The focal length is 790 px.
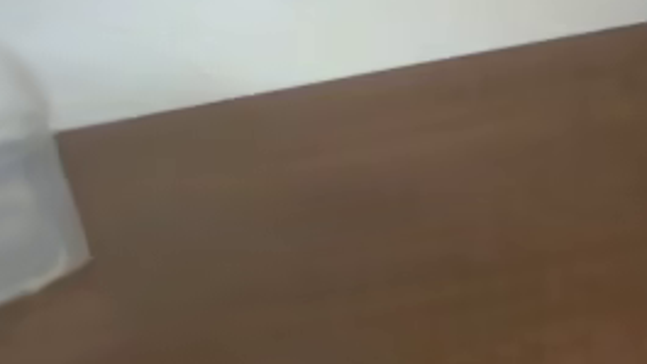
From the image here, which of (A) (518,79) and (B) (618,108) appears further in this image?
(A) (518,79)

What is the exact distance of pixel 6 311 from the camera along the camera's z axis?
0.465 meters

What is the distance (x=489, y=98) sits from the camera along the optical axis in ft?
1.737

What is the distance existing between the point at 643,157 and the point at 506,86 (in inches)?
5.35

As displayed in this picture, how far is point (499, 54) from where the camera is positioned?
58.7cm

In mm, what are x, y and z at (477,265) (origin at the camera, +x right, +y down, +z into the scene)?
(77, 41, 387)

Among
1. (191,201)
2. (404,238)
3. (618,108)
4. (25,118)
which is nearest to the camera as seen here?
(404,238)

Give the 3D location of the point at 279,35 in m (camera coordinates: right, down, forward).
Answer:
(-0.031, -0.113, 0.614)

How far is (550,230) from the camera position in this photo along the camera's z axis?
39.3cm

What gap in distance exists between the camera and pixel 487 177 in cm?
45.1

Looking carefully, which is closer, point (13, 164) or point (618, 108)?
point (618, 108)

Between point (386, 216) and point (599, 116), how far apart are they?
0.493 ft

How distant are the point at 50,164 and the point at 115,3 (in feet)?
0.423

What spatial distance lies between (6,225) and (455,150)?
0.295 metres

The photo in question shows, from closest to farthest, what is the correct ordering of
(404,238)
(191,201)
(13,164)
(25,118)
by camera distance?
(404,238)
(191,201)
(13,164)
(25,118)

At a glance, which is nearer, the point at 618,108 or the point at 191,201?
the point at 618,108

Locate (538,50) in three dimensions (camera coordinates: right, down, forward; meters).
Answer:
(0.162, -0.099, 0.574)

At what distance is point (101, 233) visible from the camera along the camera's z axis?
20.18 inches

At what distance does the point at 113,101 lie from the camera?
26.18 inches

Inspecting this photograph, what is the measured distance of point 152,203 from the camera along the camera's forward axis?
52.6 centimetres

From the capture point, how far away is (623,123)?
0.458 m

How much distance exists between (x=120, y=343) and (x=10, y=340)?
0.216ft

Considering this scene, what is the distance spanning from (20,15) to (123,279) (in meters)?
0.277
